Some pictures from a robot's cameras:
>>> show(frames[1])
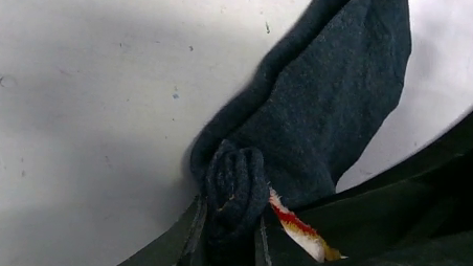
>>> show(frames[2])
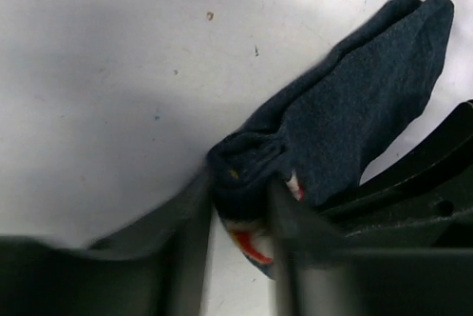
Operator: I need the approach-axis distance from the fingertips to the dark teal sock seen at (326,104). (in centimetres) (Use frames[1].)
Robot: 5.4 centimeters
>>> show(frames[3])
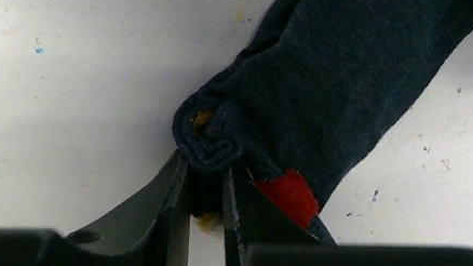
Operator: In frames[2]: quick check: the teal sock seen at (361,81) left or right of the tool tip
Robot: right
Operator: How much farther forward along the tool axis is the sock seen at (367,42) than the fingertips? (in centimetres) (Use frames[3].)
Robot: 4.0 centimeters
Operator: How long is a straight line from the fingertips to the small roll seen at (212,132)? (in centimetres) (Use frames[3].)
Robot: 1.1 centimeters
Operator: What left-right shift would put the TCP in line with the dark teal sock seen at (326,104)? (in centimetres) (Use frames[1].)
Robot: right: 3.8 centimeters
